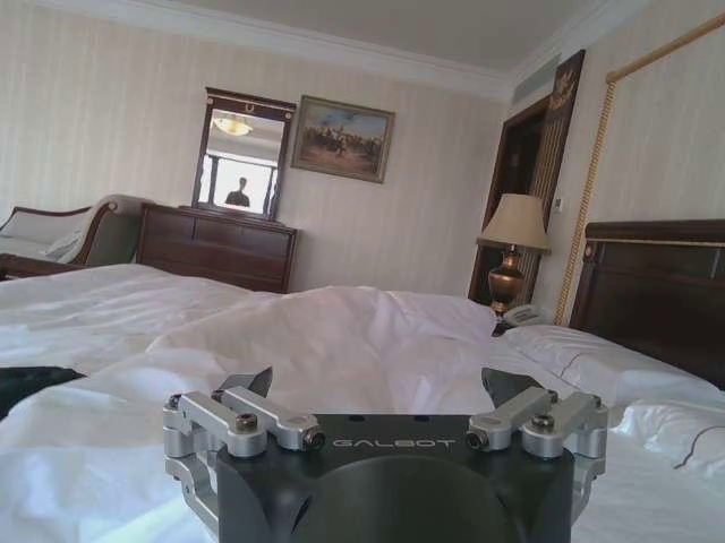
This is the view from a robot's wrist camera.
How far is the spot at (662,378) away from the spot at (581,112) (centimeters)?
Straight line: 178.9 centimeters.
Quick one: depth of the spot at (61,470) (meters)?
It's roughly 0.206 meters from the lens.
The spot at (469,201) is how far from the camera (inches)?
Around 152.6 inches.
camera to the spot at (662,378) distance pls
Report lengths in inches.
The camera is 52.1 inches from the spot at (662,378).
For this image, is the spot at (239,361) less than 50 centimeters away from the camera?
Yes.
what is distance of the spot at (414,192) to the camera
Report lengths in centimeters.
Close to 384.2 centimeters.
